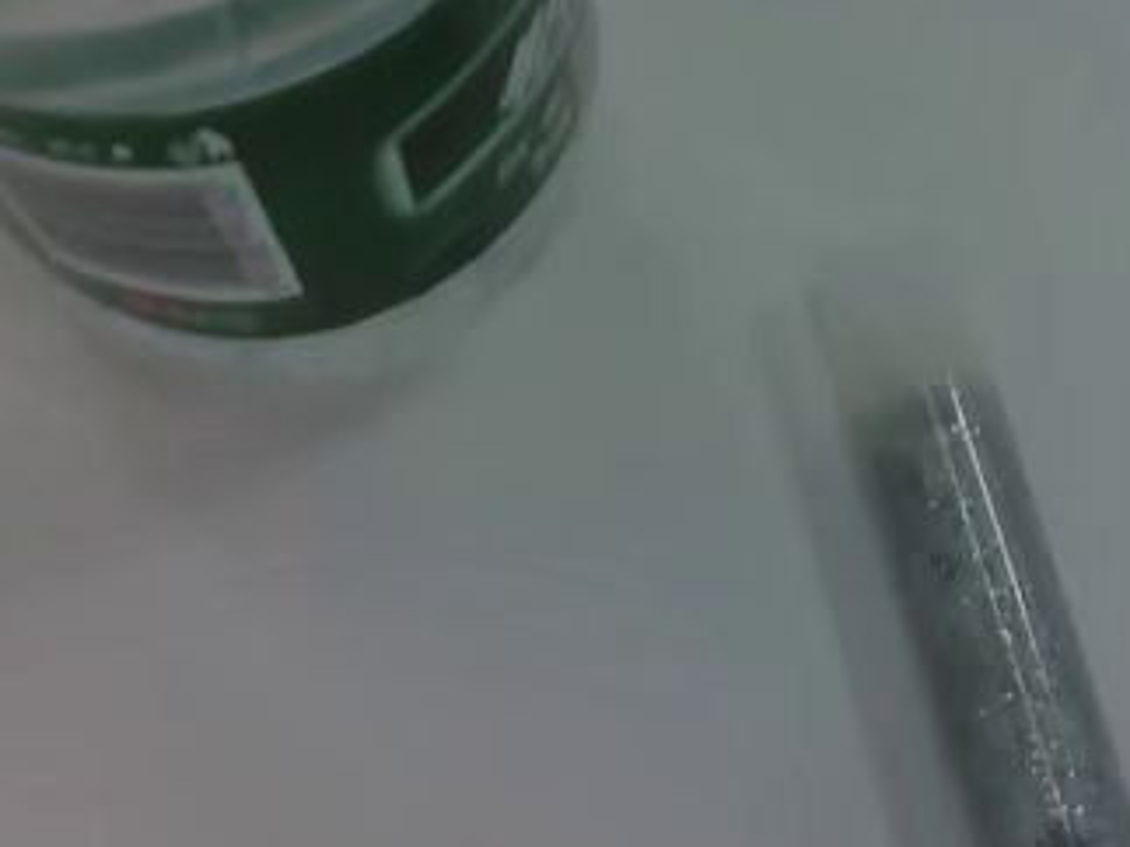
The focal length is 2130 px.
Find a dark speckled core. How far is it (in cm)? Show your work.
Position in the image: (949, 495)
Edge pixels: (949, 759), (1096, 711)
Size in the image = √((1096 − 949)² + (759 − 711)²) = 155 px
Actual size ≈ 1.5 cm
Depth = focal length × actual size ÷ size in the image = 2130 × 1.5 ÷ 155 = 20.6 cm
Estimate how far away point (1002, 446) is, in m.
0.213
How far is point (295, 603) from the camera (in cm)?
20.7
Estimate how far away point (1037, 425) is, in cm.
21.5
